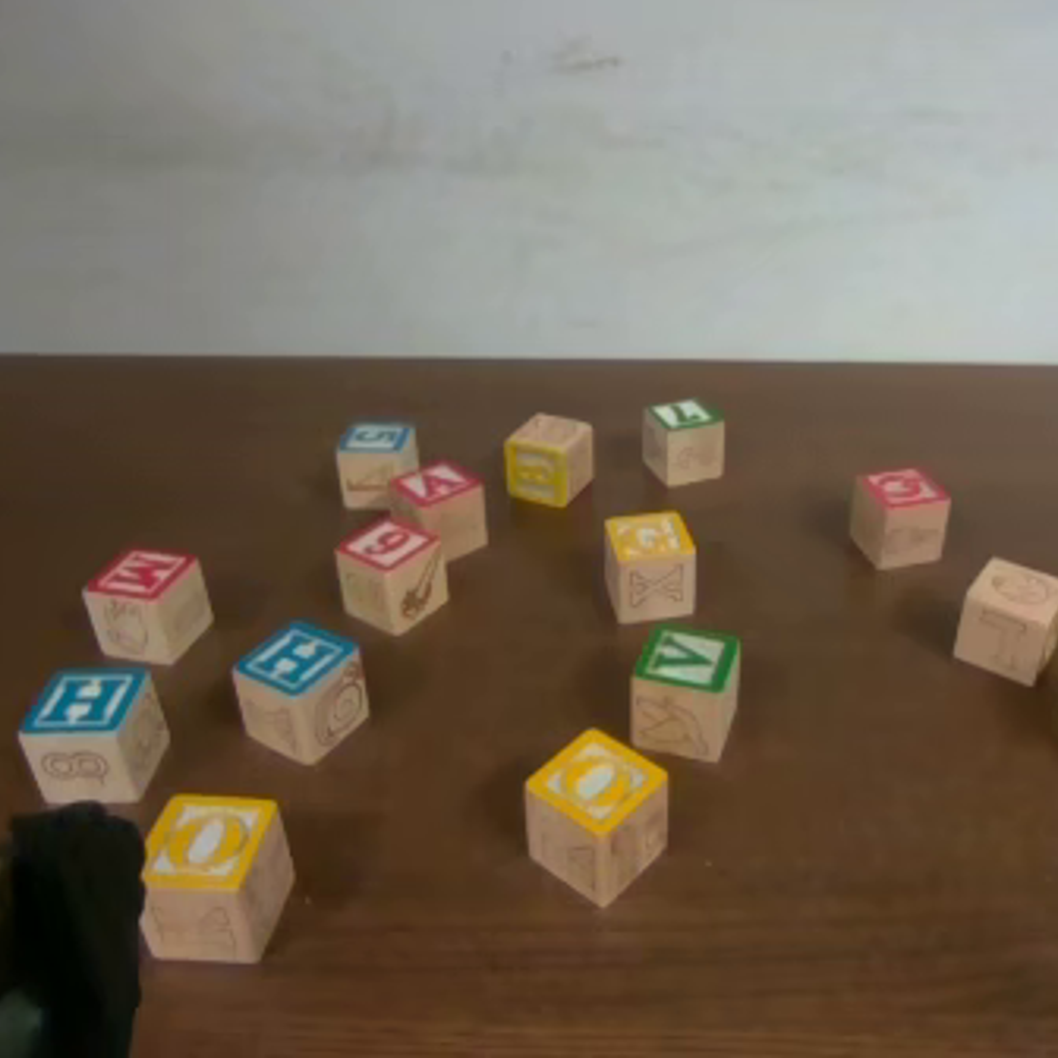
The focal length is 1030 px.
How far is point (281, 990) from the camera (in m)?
0.27
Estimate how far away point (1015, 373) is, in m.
0.62
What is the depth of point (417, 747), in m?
0.35
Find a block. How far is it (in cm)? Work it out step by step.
Location: (596, 795)
Edges: (546, 866), (648, 763)
Span in pixels = √((648 - 546)² + (866 - 763)²) = 145 px
Real span ≈ 4.2 cm
Depth = focal length × real span / span in pixels = 1030 × 4.2 / 145 = 29.8 cm
